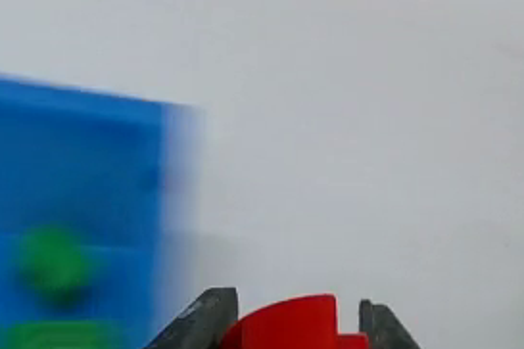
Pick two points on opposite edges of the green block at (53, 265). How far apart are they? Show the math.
True size ≈ 2.9 cm
Edges: (32, 287), (78, 241)
Apparent size = √((78 - 32)² + (287 - 241)²) = 65 px
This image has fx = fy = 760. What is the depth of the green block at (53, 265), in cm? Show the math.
Distance = focal length × true size / apparent size = 760 × 2.9 / 65 = 33.9 cm
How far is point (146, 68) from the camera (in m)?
0.450
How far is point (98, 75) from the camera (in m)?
0.437
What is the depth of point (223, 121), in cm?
45.0
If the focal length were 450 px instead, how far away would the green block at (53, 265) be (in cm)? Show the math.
Distance = focal length × true size / apparent size = 450 × 2.9 / 65 = 20.1 cm
